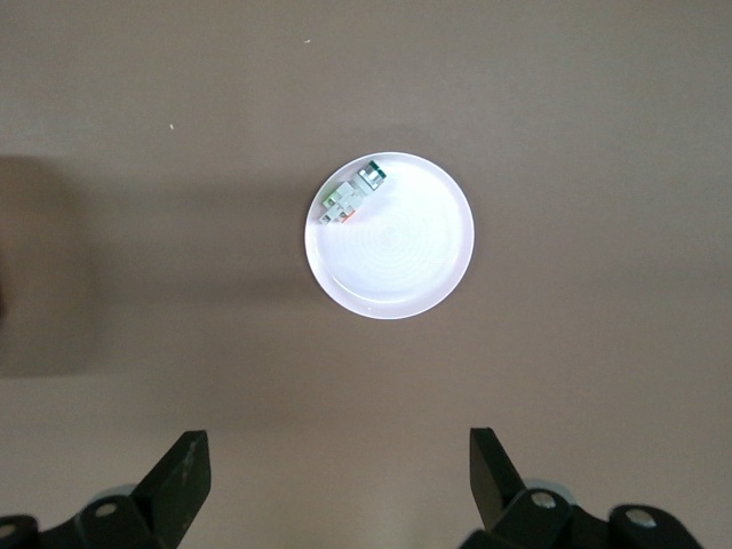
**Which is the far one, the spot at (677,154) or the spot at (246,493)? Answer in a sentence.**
Comparing the spot at (677,154) with the spot at (246,493), the object at greater depth is the spot at (246,493).

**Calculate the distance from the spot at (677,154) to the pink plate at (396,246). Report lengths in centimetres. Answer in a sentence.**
A string stretched from the spot at (677,154) to the pink plate at (396,246) would measure 32.4 cm.

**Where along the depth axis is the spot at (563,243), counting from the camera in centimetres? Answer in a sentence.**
In this image, the depth of the spot at (563,243) is roughly 50.3 cm.

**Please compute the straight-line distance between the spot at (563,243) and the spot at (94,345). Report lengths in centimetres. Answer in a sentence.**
The spot at (563,243) and the spot at (94,345) sit about 56.2 cm from each other.

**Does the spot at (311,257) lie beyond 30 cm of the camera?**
Yes.

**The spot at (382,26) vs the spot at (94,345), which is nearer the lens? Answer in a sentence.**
Of the spot at (382,26) and the spot at (94,345), nearest the camera position is the spot at (382,26).

